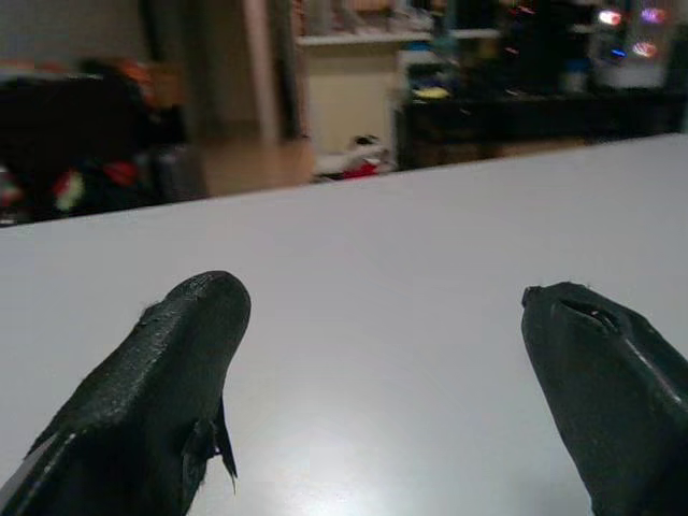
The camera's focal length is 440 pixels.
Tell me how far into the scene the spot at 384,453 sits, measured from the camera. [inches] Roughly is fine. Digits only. 10
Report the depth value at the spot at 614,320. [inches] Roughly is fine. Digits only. 3
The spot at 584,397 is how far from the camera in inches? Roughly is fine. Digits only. 3
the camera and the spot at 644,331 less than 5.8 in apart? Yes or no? Yes.
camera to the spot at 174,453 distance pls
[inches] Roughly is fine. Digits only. 3
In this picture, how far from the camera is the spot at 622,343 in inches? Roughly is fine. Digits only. 3
